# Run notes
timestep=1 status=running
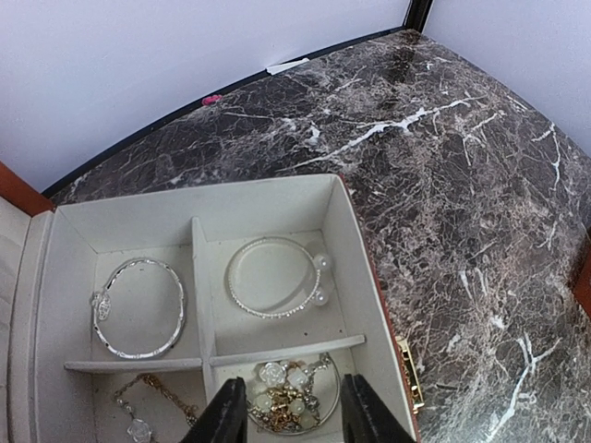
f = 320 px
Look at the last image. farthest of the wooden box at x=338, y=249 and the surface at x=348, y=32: the surface at x=348, y=32
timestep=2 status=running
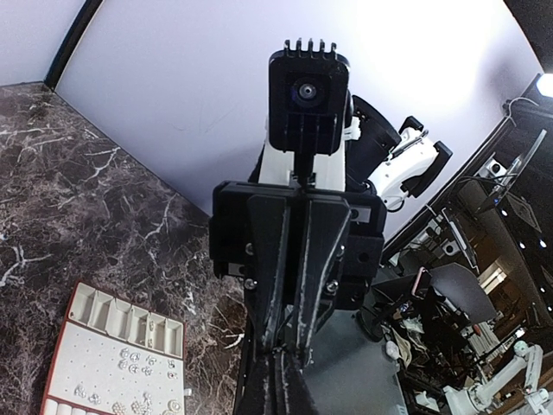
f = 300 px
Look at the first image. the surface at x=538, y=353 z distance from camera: 18.1 cm
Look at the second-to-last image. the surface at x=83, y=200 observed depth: 22.6 cm
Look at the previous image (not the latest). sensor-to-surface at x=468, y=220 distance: 24.3 cm
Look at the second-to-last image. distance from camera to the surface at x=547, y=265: 22.4 cm
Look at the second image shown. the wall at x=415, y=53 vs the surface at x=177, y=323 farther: the wall at x=415, y=53
